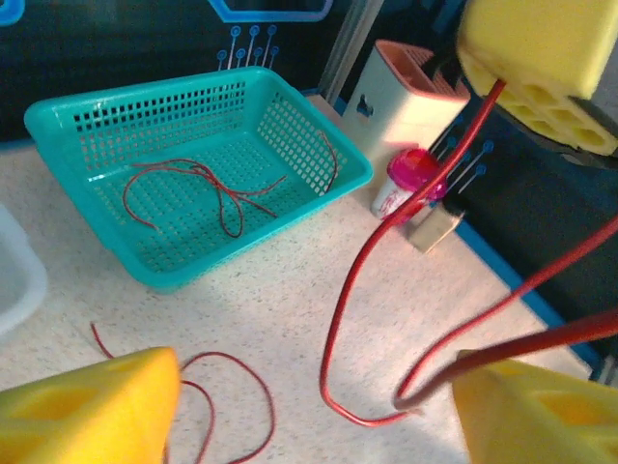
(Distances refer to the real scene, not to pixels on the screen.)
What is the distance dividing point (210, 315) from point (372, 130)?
359mm

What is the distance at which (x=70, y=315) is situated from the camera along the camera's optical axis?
38.3cm

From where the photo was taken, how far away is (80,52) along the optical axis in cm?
46.6

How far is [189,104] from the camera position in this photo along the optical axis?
53.2 cm

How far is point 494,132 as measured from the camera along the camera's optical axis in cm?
62.9

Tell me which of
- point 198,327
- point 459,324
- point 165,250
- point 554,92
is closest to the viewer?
point 554,92

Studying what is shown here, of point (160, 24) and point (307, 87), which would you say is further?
point (307, 87)

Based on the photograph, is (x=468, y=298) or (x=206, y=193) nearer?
(x=206, y=193)

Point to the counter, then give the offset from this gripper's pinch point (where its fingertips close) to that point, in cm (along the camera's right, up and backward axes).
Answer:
[270,309], offset (-4.8, -6.2, -37.2)

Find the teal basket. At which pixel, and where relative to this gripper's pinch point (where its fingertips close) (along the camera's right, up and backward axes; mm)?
(222,253), offset (-85, 13, -272)

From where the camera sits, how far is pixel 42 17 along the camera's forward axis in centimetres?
41.6

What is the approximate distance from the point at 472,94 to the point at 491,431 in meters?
0.67

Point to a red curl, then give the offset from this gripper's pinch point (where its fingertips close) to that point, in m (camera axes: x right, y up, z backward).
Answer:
(264, 386), offset (-0.050, -0.133, -0.313)

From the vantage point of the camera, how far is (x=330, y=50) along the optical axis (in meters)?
0.77

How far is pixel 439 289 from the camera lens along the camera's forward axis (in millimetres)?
582

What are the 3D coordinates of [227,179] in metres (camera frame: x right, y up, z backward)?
(-0.122, 0.078, -0.563)

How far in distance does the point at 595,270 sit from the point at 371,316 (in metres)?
0.39

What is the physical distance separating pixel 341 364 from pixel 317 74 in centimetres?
60.6

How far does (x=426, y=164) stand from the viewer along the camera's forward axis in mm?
567

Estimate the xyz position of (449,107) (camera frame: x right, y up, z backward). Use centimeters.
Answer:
(20.4, 18.0, -54.4)
